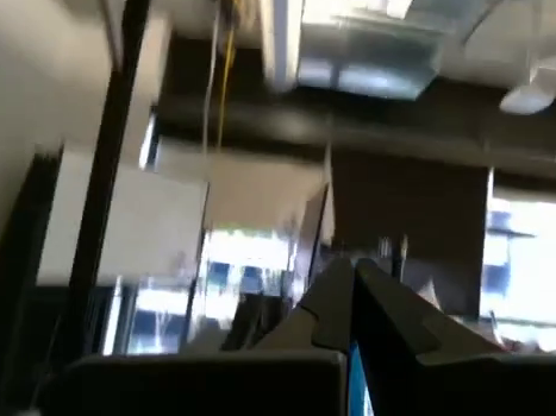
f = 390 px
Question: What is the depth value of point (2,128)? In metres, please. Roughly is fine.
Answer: 2.4 metres

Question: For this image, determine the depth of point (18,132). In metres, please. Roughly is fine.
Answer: 2.5 metres

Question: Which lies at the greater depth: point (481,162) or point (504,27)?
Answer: point (481,162)

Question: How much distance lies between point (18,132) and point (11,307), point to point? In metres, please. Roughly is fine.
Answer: 1.0 metres

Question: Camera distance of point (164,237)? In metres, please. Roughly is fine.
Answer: 2.8 metres

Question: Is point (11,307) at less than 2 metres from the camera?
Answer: no

